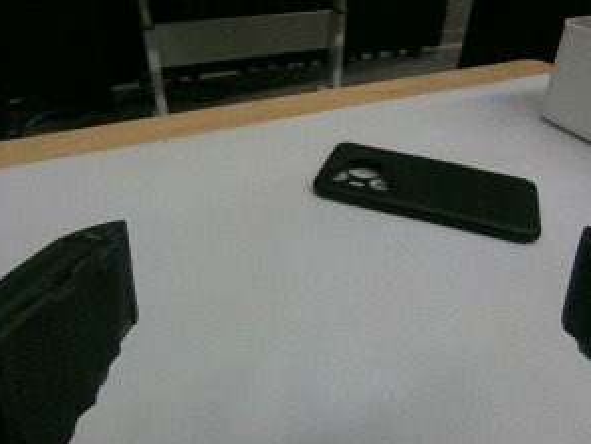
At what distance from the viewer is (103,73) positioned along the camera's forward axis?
153.7 centimetres

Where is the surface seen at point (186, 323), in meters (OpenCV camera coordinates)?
(-0.058, 0.055, 0.237)

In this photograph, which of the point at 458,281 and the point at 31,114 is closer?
the point at 458,281

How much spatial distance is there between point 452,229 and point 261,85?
194.4 centimetres

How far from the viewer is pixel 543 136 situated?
16.63 inches

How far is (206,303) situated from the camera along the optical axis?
0.248m

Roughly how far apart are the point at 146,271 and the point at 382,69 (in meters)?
2.337

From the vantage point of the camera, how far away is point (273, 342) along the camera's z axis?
228mm

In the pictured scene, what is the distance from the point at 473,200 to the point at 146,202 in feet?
0.780

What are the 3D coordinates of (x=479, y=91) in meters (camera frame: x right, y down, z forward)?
(0.217, -0.154, 0.511)

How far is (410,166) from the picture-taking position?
1.152ft

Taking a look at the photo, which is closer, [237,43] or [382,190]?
[382,190]

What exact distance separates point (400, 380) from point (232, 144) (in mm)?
257

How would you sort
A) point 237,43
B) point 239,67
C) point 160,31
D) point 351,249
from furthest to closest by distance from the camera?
point 239,67, point 237,43, point 160,31, point 351,249

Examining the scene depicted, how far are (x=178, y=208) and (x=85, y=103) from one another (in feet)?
5.091

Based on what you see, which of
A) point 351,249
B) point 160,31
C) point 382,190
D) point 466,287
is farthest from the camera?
point 160,31

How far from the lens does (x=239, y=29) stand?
1670 mm

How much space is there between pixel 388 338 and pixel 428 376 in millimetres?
28

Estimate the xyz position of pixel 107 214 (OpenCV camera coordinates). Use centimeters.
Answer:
(-13.1, -0.5, 31.0)

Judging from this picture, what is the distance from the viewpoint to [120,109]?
1821mm

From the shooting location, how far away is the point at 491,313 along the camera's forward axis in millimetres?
246

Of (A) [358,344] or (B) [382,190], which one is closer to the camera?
(A) [358,344]

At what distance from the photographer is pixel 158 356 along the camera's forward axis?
221 mm
